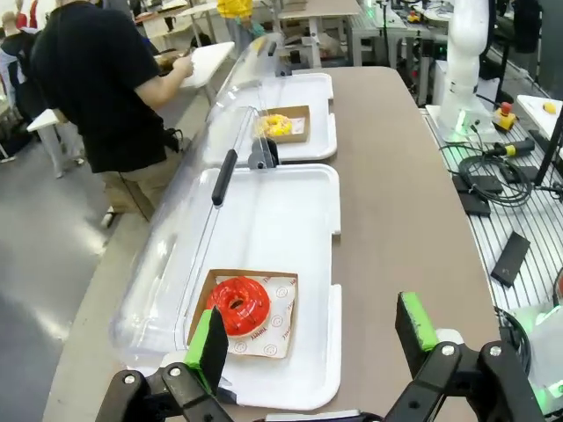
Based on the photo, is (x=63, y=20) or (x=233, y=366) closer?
(x=233, y=366)

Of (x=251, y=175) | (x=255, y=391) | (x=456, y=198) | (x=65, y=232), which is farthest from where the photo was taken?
(x=65, y=232)

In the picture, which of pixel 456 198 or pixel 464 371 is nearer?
pixel 464 371

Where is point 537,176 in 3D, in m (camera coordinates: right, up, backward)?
(0.652, 0.099, -0.613)

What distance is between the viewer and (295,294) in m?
0.454

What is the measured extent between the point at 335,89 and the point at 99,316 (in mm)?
1587

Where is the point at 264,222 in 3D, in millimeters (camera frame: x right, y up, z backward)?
(-29, -14, -572)

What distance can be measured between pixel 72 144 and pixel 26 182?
2.844 ft

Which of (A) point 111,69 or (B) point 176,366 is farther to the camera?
(A) point 111,69

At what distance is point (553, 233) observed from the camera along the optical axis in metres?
0.617

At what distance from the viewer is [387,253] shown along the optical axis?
500 mm

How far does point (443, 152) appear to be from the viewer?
2.887ft

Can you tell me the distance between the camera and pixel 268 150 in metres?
0.600

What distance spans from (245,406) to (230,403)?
2.2 cm

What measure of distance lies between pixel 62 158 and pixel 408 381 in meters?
3.131

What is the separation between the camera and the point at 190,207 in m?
0.358

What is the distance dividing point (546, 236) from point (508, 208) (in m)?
0.136

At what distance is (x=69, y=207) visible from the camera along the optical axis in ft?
7.172

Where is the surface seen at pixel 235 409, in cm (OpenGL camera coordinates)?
(-5.8, -24.9, -35.4)

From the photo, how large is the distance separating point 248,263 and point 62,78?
0.701 m

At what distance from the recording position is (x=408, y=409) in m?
0.072

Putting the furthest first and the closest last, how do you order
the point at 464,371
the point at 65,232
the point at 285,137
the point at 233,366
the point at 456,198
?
1. the point at 65,232
2. the point at 285,137
3. the point at 456,198
4. the point at 233,366
5. the point at 464,371

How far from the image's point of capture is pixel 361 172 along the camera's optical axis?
64.1 cm
